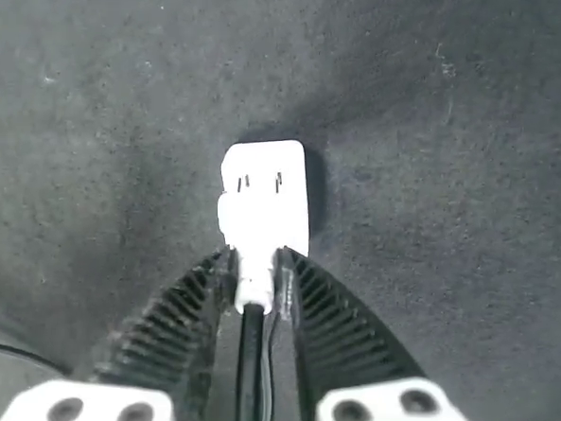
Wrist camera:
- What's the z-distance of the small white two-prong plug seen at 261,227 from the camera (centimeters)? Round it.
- 14 cm
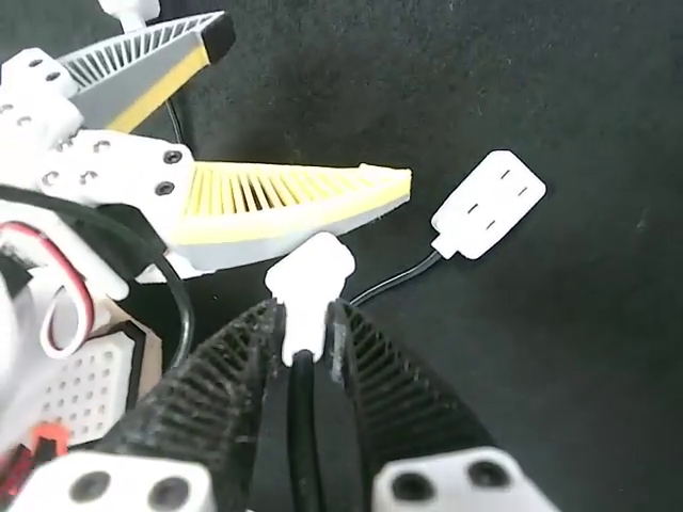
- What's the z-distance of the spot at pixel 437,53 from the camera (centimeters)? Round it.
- 24 cm
